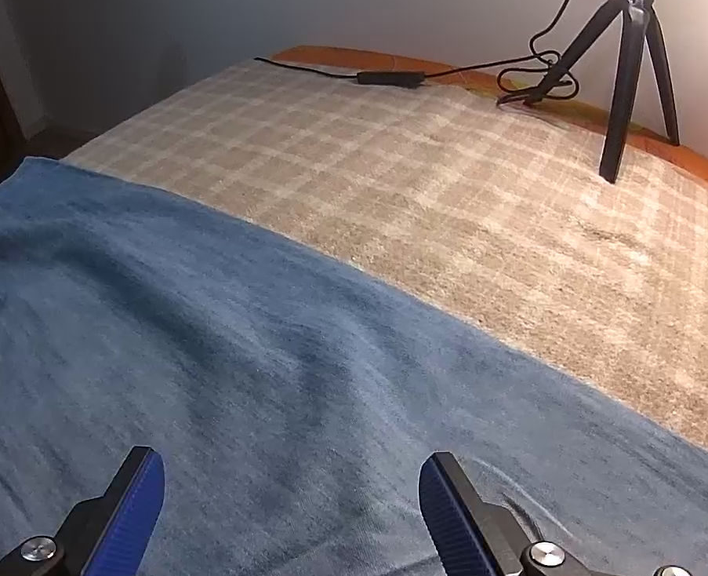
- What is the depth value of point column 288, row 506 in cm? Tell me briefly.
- The depth of point column 288, row 506 is 17.4 cm.
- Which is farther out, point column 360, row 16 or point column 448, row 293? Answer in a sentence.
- Between point column 360, row 16 and point column 448, row 293, the object deeper in the scene is point column 360, row 16.
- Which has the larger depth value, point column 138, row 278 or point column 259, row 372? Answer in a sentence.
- Between point column 138, row 278 and point column 259, row 372, the one lying at greater depth is point column 138, row 278.
